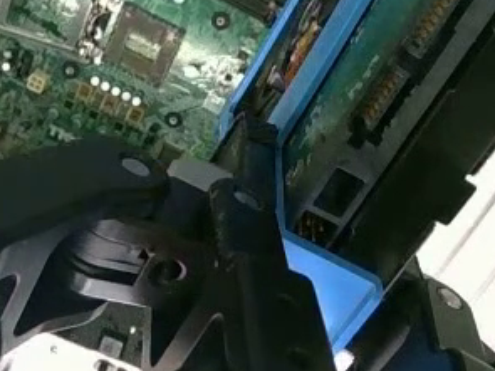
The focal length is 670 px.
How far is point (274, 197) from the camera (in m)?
0.137
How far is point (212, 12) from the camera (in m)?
0.419
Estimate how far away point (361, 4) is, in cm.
14.4
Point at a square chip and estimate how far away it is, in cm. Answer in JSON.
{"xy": [146, 42], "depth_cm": 42.7}
